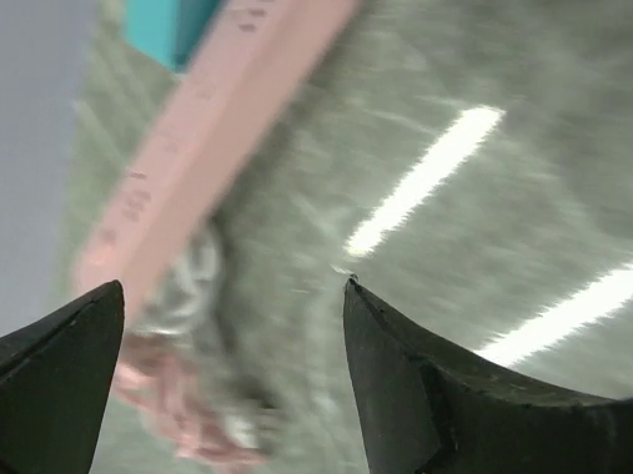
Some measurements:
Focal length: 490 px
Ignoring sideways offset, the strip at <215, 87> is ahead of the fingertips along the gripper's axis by 9.0 cm.
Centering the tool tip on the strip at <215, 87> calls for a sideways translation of 0.9 cm left.
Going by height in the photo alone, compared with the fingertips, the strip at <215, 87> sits higher.
